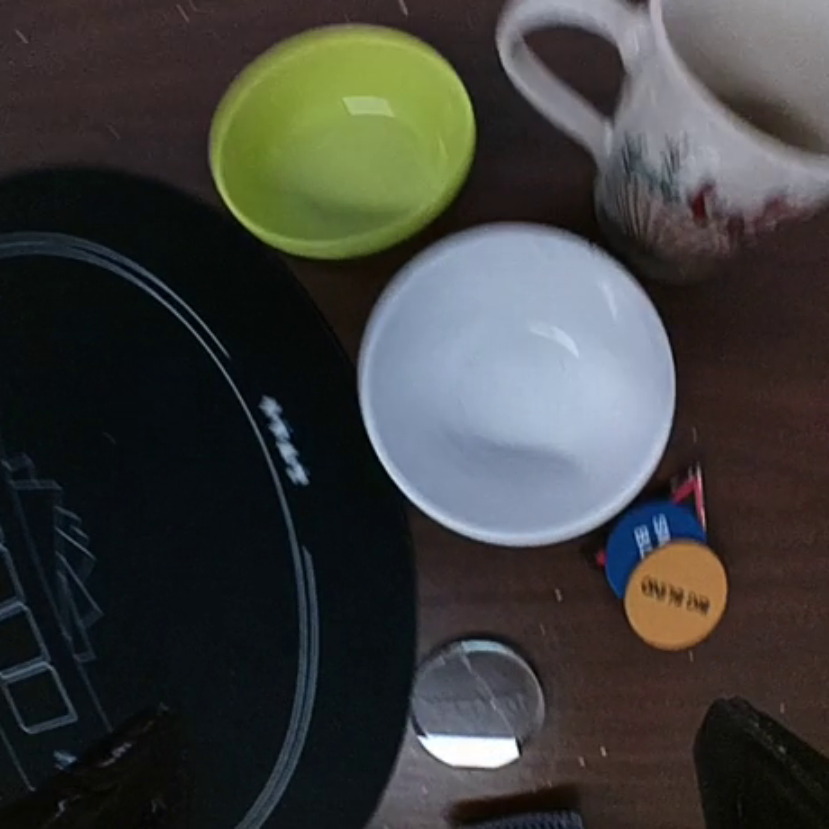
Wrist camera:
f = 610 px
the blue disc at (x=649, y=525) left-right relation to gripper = Right.
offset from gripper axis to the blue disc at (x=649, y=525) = 3.8 in to the right; 2.4 in down.
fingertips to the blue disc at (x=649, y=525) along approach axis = 6.3 in.
